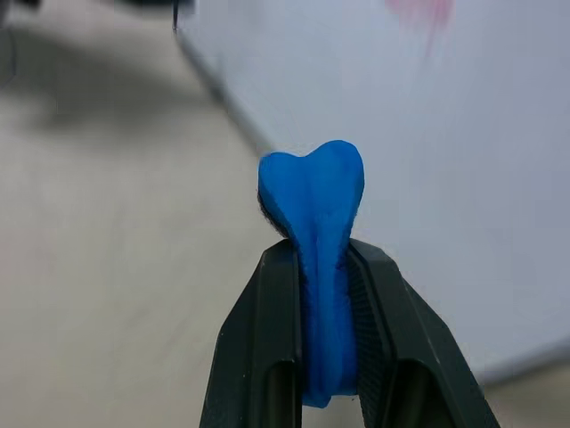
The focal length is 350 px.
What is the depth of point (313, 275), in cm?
7.9
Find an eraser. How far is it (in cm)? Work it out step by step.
Pixel: (320, 223)
Opposite edges: (311, 152), (311, 406)
Size in pixels = 406 − 152 = 254 px
Actual size ≈ 6.7 cm
Distance = focal length × actual size ÷ size in pixels = 350 × 6.7 ÷ 254 = 9.2 cm
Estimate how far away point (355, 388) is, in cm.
7.1
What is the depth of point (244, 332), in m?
0.064
